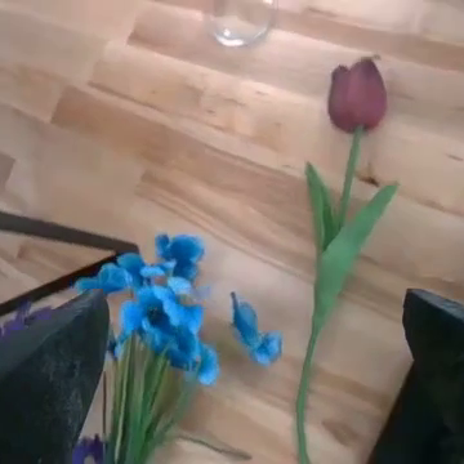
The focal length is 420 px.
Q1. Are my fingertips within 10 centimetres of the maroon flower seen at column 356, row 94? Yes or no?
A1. No

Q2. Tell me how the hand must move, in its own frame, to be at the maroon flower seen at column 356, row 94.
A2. 7.2 centimetres right, 4.5 centimetres up, 18.0 centimetres forward

